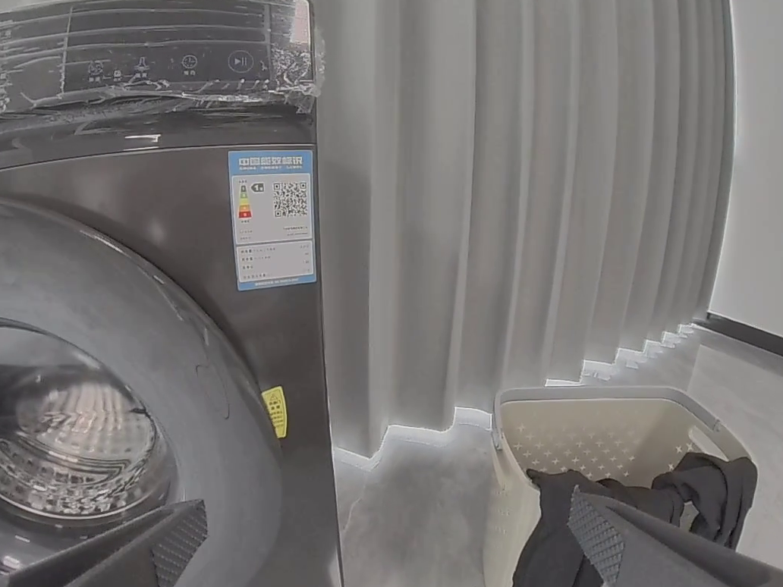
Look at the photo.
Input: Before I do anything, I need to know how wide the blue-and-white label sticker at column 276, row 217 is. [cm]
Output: 6.6 centimeters, roughly.
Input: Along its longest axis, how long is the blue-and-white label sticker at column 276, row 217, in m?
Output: close to 0.110 meters
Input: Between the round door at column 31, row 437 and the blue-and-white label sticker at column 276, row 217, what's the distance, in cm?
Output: Estimated: 38.8 centimeters.
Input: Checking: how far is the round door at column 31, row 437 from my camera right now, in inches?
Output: Roughly 13.6 inches from the viewpoint.
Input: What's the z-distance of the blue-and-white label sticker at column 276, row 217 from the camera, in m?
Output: I'd estimate 0.303 meters.
